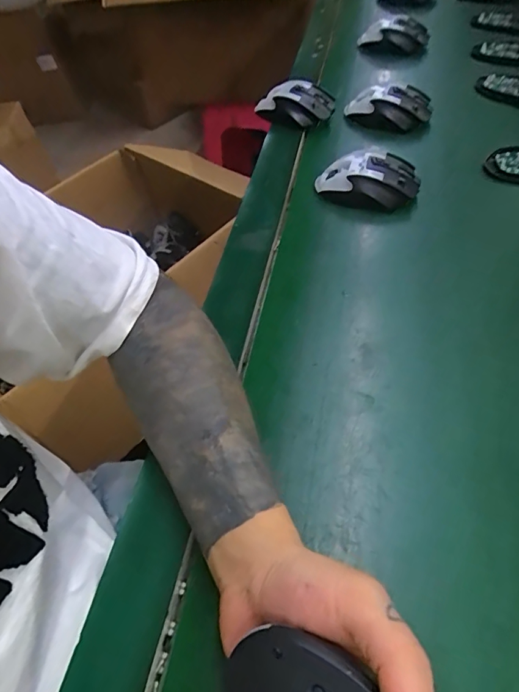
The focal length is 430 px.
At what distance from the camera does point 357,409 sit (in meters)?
0.34

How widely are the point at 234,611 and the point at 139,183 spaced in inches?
36.82

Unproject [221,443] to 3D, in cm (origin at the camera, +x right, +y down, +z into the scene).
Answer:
(-2.3, 6.0, 26.2)

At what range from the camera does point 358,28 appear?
2.569 feet

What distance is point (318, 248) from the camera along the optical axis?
20.08 inches

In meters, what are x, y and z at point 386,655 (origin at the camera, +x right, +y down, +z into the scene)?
(0.048, 0.116, 0.159)

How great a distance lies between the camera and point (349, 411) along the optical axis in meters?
0.34

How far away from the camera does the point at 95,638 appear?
0.27 metres

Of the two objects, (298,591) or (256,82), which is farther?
(256,82)

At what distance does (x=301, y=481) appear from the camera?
1.018 feet

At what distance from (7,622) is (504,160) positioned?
657 mm

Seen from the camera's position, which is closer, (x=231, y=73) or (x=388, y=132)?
(x=388, y=132)

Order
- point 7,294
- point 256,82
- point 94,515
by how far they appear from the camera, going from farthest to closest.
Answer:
point 256,82
point 94,515
point 7,294

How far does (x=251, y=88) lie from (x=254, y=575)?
1.27m

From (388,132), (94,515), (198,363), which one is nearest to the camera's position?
(198,363)

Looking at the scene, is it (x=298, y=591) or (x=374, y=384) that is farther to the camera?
(x=374, y=384)

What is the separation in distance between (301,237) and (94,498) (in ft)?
1.20

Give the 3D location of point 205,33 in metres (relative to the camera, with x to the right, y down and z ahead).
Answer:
(-0.158, -0.916, 1.245)

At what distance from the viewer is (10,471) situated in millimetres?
262

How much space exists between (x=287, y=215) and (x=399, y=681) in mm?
460

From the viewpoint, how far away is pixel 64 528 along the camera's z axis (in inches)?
14.62

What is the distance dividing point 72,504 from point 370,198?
17.23 inches

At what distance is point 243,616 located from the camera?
213 millimetres
